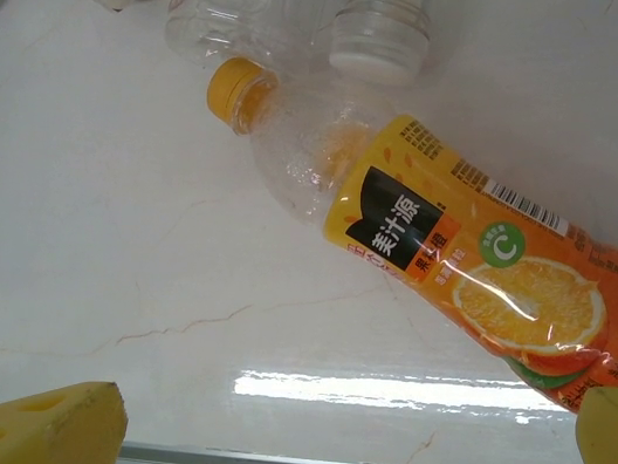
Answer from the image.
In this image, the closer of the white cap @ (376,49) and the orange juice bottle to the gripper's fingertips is the orange juice bottle.
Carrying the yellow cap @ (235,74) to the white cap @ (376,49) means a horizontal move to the right in the frame.
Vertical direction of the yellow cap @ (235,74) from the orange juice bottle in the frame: up
